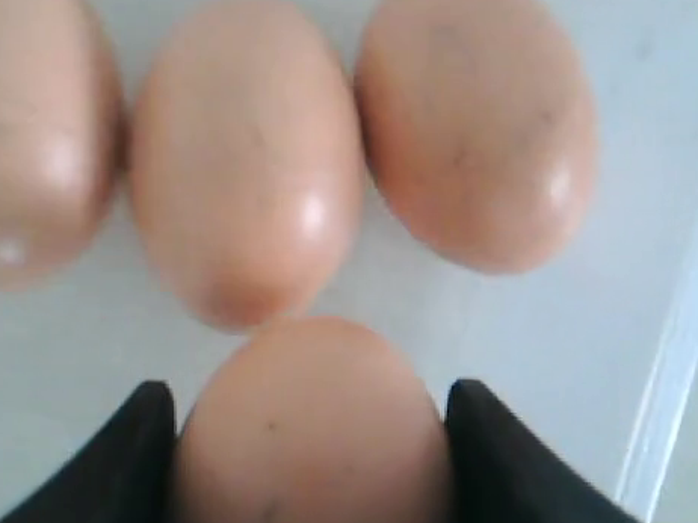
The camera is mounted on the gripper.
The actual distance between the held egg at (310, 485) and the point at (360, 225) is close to 3.4 inches.
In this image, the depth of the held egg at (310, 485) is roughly 3.4 inches.
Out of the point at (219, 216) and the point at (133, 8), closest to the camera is the point at (219, 216).
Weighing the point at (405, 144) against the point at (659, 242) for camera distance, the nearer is the point at (405, 144).
